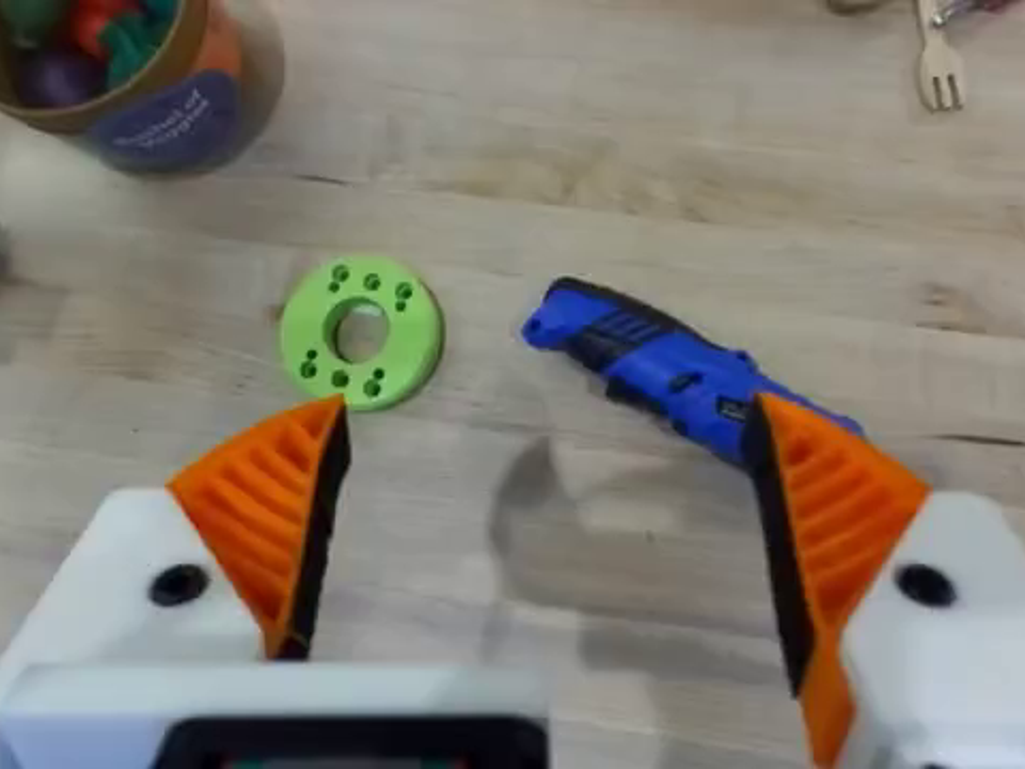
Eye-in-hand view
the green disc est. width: 4 inches
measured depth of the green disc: 17 inches
